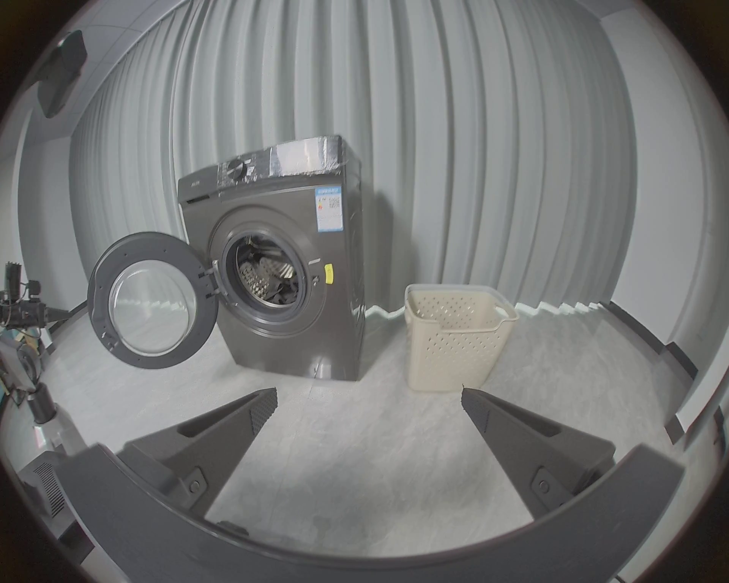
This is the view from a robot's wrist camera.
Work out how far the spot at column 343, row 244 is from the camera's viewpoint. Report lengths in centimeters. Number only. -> 51.3
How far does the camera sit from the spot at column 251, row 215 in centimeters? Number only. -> 50.1
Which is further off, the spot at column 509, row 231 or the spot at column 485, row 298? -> spot at column 509, row 231
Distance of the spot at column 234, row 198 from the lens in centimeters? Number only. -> 47.1
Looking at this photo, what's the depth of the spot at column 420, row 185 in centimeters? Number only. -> 91.4
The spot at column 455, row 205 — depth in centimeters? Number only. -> 93.4
